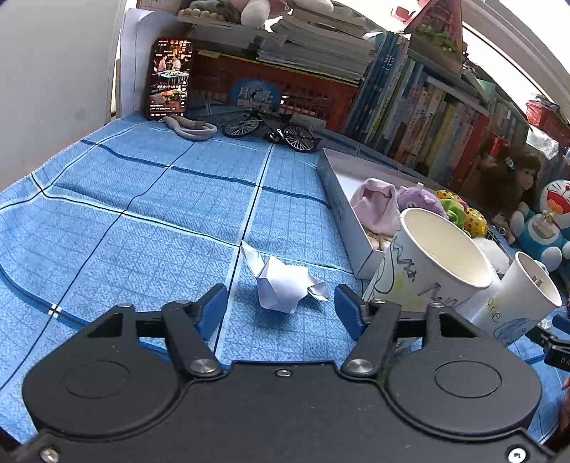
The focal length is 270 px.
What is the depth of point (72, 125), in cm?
25.0
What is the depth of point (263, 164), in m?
0.350
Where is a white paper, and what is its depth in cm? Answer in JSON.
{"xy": [281, 283], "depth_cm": 16.6}
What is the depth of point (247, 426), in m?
0.041
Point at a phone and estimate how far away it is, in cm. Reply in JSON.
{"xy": [171, 55], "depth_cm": 38.7}
